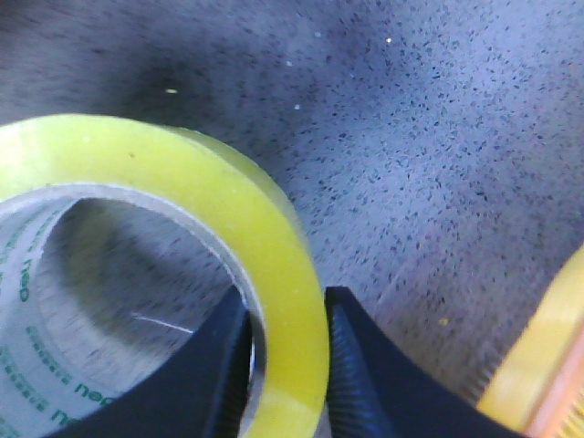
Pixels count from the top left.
Of pixel (504, 410) and pixel (374, 71), the lower depth value goes to pixel (504, 410).
From pixel (582, 57) to pixel (389, 111) it is 10.3 centimetres.
Along the camera's viewing axis, pixel (150, 204) is 10.2 centimetres out.
The distance of pixel (205, 56) from pixel (504, 410) is about 18.0 centimetres.
The camera's distance to pixel (582, 57) comes out to 22.5 centimetres.
The estimated depth of pixel (205, 56) from the camera is 20.3 centimetres.
